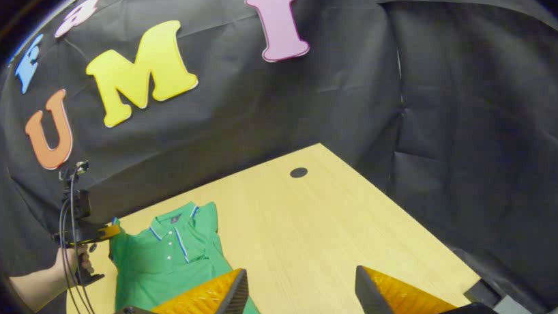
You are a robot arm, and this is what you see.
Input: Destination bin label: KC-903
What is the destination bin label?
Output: The destination bin label is KC-903.
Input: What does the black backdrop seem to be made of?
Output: It seems to be made of fabric.
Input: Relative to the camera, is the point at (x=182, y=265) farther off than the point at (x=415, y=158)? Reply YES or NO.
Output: NO
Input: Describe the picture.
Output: A green polo shirt lies on a light wooden table in front of a black backdrop with colourful letters, while a hand at the left holds a gripper-like device.
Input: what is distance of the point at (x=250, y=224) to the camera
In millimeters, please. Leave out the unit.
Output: 479
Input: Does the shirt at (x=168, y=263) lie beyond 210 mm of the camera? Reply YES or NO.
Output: YES
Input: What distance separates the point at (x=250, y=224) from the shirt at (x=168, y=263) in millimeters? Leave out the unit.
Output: 232
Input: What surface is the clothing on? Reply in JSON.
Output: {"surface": "light wooden table"}
